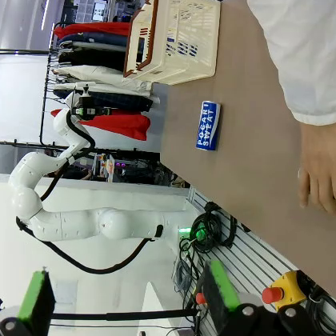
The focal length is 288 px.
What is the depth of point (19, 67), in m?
2.452
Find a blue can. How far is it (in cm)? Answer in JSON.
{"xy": [208, 126], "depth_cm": 74.7}
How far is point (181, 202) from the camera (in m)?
2.234
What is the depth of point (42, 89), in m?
2.546
